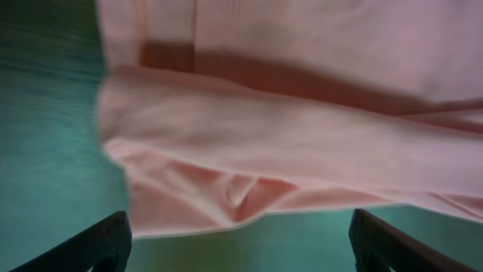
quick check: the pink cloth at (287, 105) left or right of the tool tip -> Horizontally, the pink cloth is offset from the gripper to the right.
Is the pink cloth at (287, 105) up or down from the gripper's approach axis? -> For pointing at the pink cloth at (287, 105), the required vertical shift in the tool frame is up.
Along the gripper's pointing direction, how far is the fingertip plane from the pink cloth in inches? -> Only counting the approach direction, the pink cloth is forward of the fingertip plane by 1.3 inches.
